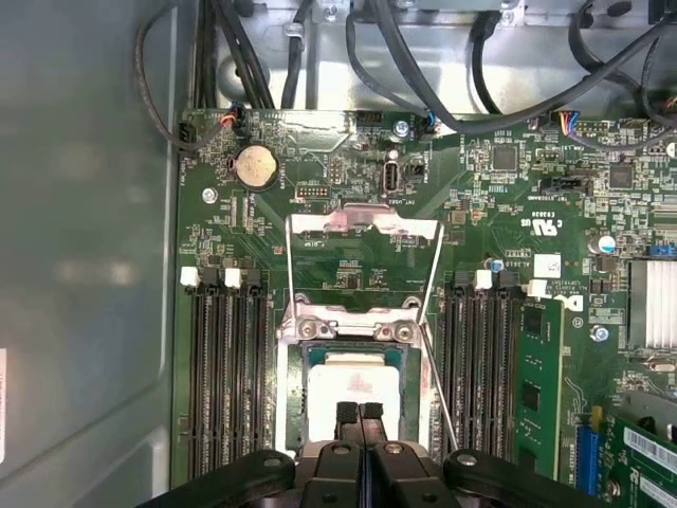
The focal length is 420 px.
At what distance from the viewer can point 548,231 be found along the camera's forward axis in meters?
0.206

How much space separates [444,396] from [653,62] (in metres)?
0.196

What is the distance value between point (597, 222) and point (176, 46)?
225 mm

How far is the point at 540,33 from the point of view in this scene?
22.2 centimetres

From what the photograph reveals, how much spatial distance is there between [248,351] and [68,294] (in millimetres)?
92

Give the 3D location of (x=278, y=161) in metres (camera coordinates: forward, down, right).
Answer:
(0.209, -0.048, -0.028)

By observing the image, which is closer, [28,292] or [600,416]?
[28,292]

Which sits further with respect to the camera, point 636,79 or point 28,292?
point 636,79

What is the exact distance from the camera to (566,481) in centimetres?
20.5

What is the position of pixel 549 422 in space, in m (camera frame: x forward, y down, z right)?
(0.176, 0.069, 0.090)

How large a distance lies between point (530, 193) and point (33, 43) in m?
0.203

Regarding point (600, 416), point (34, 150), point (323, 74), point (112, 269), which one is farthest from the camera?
point (323, 74)

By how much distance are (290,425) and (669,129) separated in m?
0.227

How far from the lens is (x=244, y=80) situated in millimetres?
220

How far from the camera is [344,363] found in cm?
19.9

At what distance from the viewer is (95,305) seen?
5.79 inches

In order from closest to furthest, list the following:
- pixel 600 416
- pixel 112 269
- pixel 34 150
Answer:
pixel 34 150
pixel 112 269
pixel 600 416

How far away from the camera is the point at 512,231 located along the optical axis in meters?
0.207

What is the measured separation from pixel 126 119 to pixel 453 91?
0.521 feet

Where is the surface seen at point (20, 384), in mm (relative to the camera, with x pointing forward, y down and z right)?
(113, 34, -86)

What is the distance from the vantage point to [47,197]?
0.392 ft

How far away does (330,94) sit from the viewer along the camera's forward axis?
0.223m

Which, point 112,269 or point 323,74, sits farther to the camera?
point 323,74
